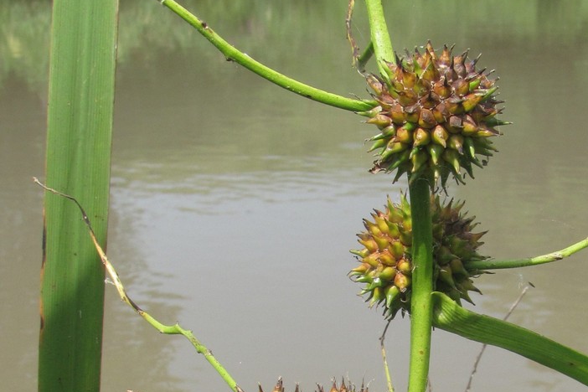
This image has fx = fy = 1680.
Estimate the actual length of the thin stem branch at x=141, y=312. Use a full sentence. -> The estimated length of the thin stem branch at x=141, y=312 is 5.2 cm.
So how far away from us is the narrow grass-like leaf at x=563, y=364 in this picture? Use a full sentence. -> By my estimate, the narrow grass-like leaf at x=563, y=364 is 30.4 cm from the camera.
What distance separates the narrow grass-like leaf at x=563, y=364 from the thin stem branch at x=141, y=312? Use a full sentence. -> The segment joining the narrow grass-like leaf at x=563, y=364 and the thin stem branch at x=141, y=312 has a length of 7.8 cm.
